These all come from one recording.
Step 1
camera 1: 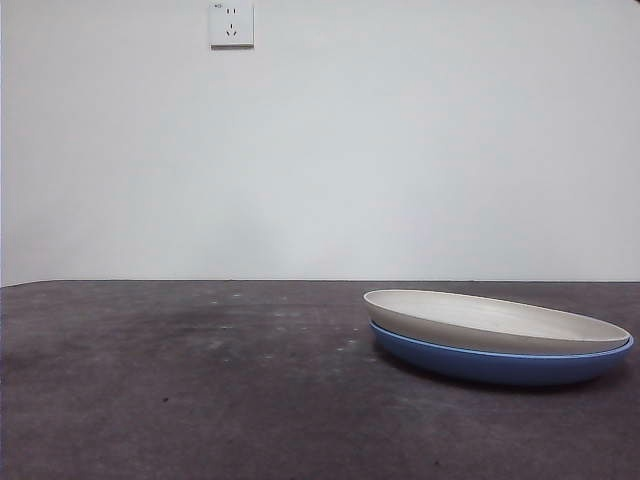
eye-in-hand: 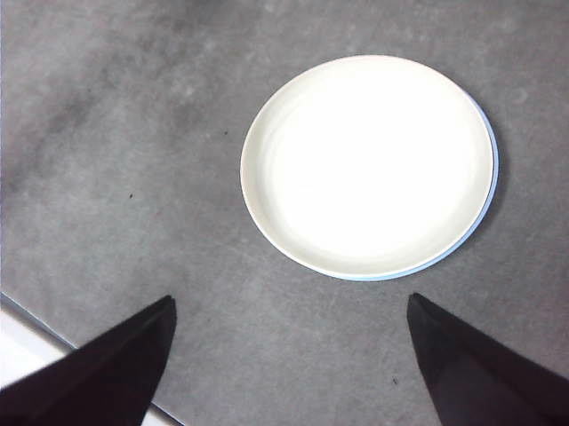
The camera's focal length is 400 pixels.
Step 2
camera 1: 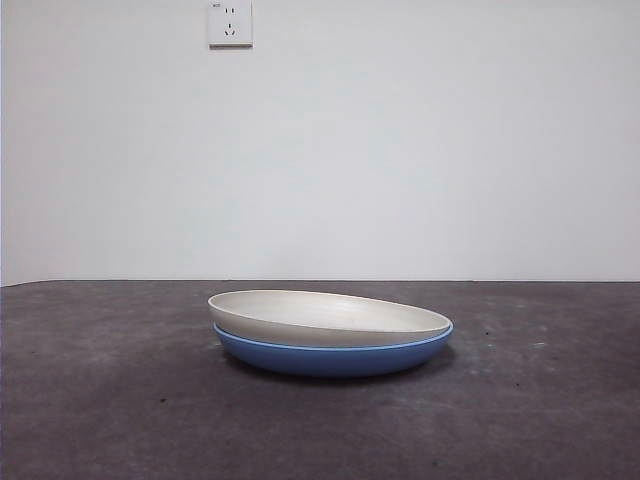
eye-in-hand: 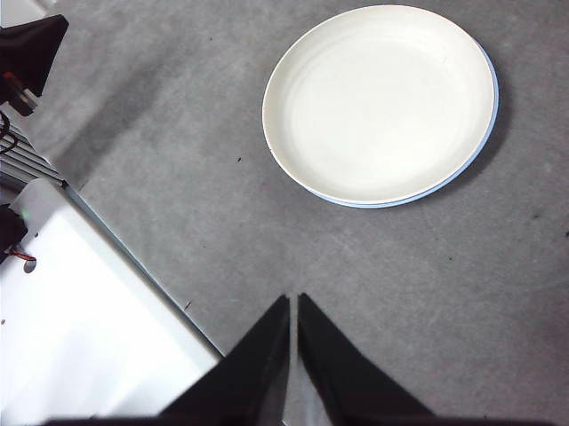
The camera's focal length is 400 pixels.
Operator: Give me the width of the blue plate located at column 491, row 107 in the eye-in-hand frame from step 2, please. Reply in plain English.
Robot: Best guess: 197 mm.
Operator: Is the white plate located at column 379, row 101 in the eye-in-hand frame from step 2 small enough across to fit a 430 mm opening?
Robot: yes
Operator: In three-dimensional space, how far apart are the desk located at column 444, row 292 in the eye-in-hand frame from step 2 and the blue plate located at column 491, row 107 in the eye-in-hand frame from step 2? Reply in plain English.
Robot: They're about 154 mm apart.
